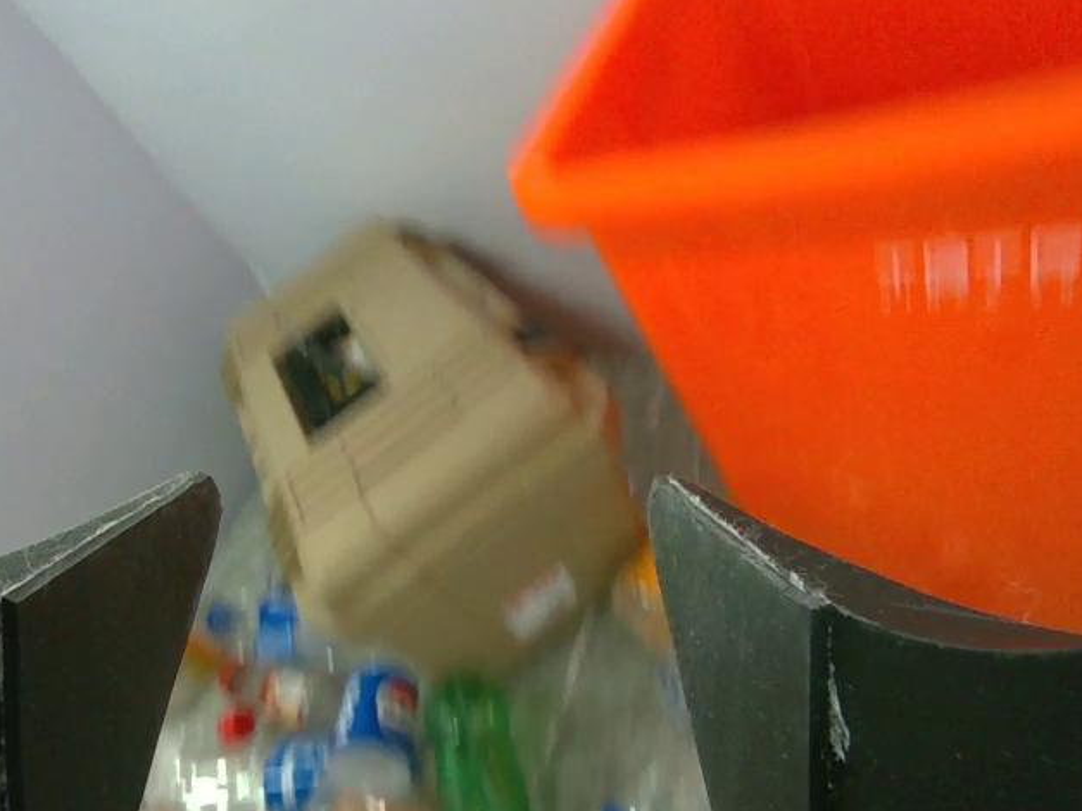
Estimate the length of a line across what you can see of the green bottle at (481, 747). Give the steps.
Physical size ≈ 5.7 cm
Opposite edges: (433, 755), (513, 742)
Apparent size = √((513 − 433)² + (755 − 742)²) = 81 px
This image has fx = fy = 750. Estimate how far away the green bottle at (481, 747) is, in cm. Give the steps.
Depth = focal length × physical size / apparent size = 750 × 5.7 / 81 = 52.8 cm
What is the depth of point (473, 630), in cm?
54.0
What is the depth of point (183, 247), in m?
0.915
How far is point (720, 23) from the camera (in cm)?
46.9
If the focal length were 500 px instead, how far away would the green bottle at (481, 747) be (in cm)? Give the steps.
Depth = focal length × physical size / apparent size = 500 × 5.7 / 81 = 35.2 cm
